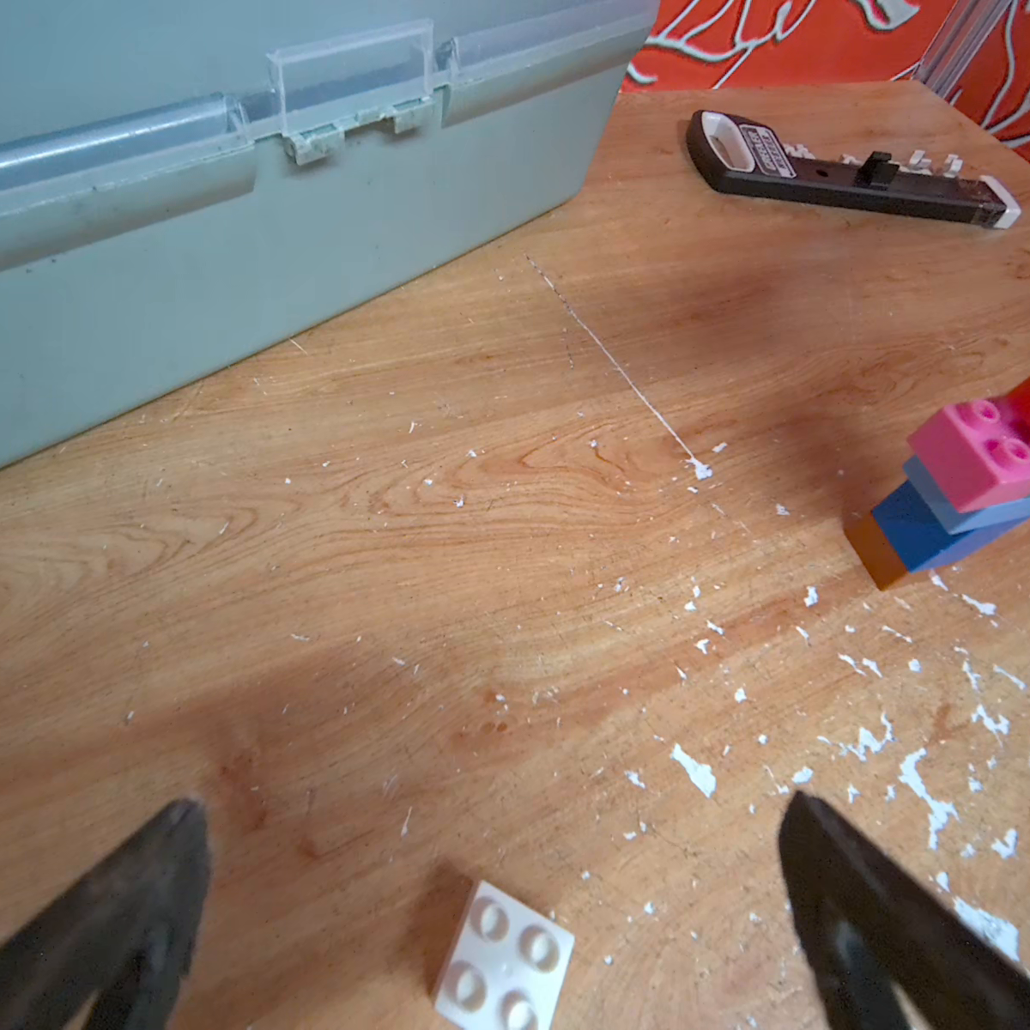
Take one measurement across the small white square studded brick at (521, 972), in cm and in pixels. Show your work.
Actual size ≈ 3.3 cm
Edge pixels: (452, 947), (560, 987)
Size in pixels = √((560 − 452)² + (987 − 947)²) = 115 px
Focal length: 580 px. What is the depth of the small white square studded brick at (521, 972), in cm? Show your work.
Depth = focal length × actual size / size in pixels = 580 × 3.3 / 115 = 16.6 cm
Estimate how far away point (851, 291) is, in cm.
41.3
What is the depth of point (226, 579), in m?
0.24
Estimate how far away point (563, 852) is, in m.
0.20
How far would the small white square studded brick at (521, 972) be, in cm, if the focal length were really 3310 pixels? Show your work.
Depth = focal length × actual size / size in pixels = 3310 × 3.3 / 115 = 95.0 cm
